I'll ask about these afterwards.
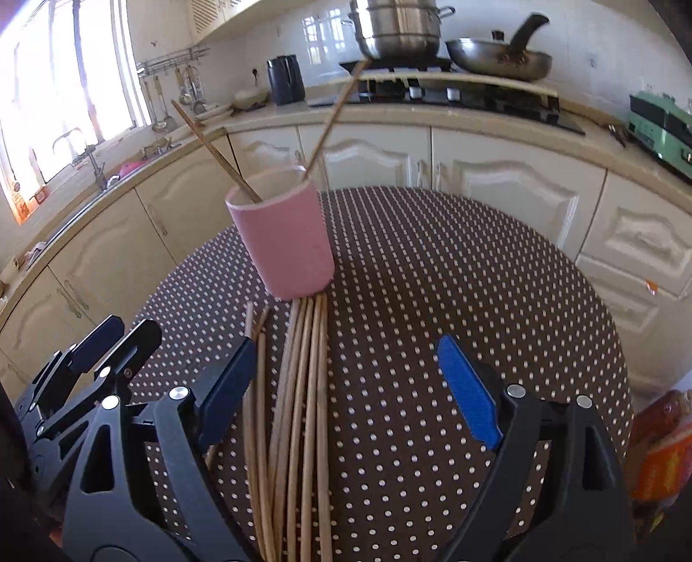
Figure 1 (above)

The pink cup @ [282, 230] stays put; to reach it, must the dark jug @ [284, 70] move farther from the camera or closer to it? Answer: Closer.
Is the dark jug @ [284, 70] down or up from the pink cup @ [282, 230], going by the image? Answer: Up.
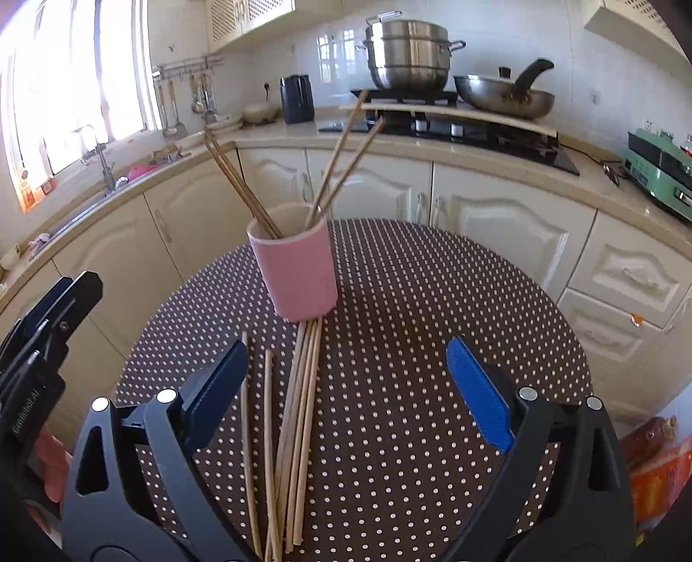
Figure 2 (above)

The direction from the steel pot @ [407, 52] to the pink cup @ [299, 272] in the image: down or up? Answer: Down.
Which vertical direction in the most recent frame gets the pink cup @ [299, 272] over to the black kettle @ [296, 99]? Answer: Up.
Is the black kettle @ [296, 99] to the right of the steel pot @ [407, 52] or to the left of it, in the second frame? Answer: Left.
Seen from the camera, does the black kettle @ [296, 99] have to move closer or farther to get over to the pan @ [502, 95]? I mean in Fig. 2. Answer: Closer.
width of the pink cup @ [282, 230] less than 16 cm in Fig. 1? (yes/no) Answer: Yes.
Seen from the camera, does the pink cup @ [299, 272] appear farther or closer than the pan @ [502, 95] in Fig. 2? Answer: Closer.
